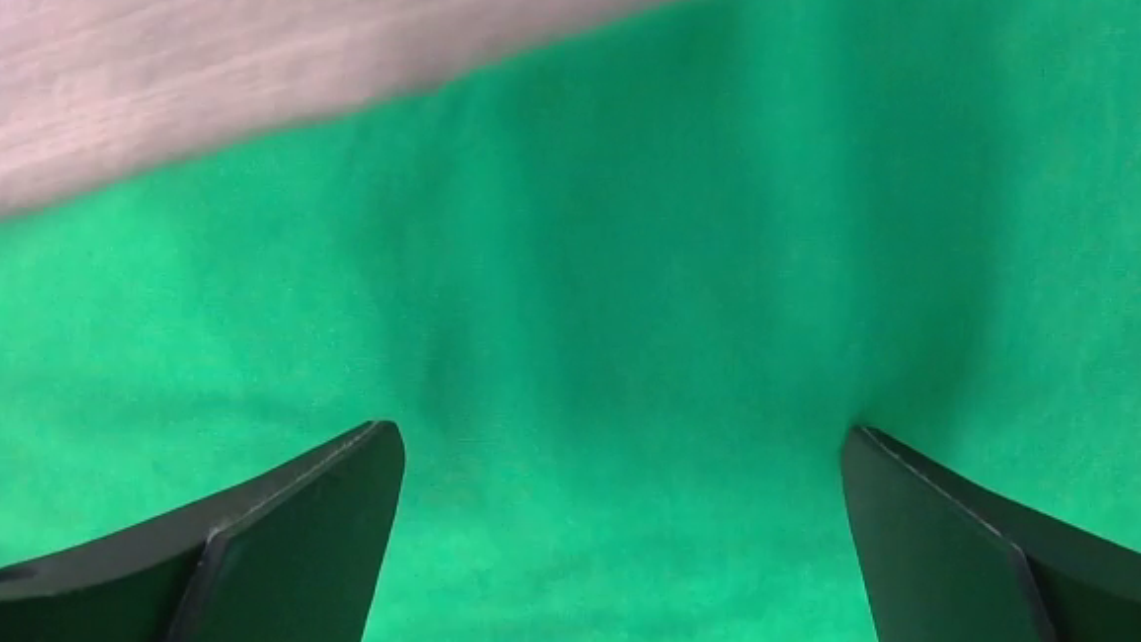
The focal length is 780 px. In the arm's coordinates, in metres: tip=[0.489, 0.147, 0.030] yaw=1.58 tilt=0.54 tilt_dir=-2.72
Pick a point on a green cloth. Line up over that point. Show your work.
Green cloth: at (928, 192)
Spot straight below the gripper: (630, 416)
Offset right in the image ≈ 0.050 m
Offset up in the image ≈ 0.050 m
Image right, in the arm's axes = (cos(yaw), sin(yaw)) = (cos(1.58), sin(1.58)) = (-0.009, 1.000)
Image up, in the arm's axes = (-sin(yaw), cos(yaw)) = (-1.000, -0.009)
Move = offset right × image right + offset up × image up = 0.050 × (-0.009, 1.000) + 0.050 × (-1.000, -0.009) = (-0.050, 0.050) m
Target = tip + move = (0.489, 0.147) + (-0.050, 0.050) = (0.439, 0.197) m
Length of the move = √((-0.050)² + 0.050²) = 0.071 m
Lined up already (within 0.02 m)? 0.071 ≥ 0.02, so no
